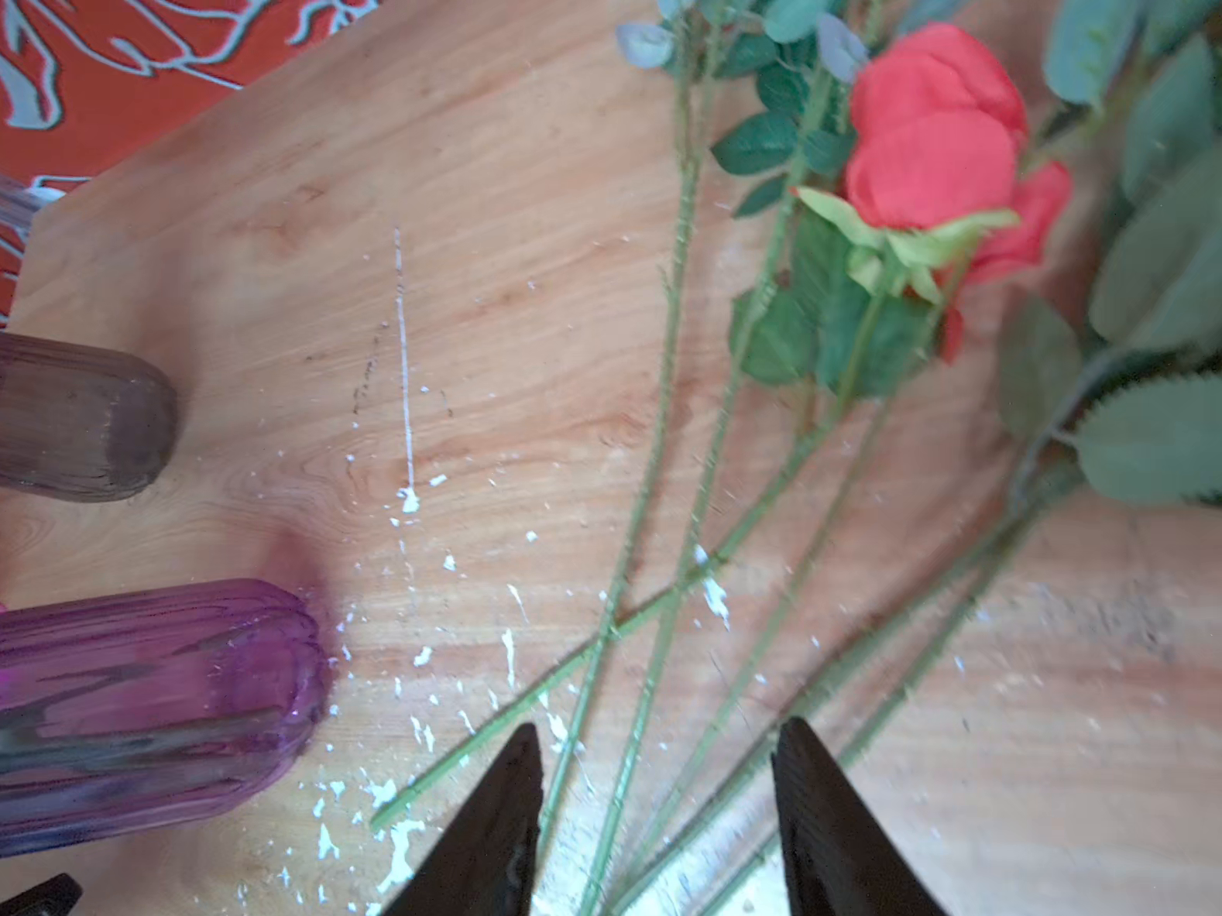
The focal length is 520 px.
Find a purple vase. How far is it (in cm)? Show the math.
Position in the image: (125, 711)
Opposite edges: (105, 598), (141, 828)
Size in pixels = √((141 − 105)² + (828 − 598)²) = 233 px
True size ≈ 9.5 cm
Depth = focal length × true size ÷ size in pixels = 520 × 9.5 ÷ 233 = 21.2 cm
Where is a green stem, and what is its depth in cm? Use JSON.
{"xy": [765, 288], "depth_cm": 20.7}
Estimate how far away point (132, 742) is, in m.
0.220
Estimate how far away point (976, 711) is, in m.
0.173
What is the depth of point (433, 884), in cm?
6.1
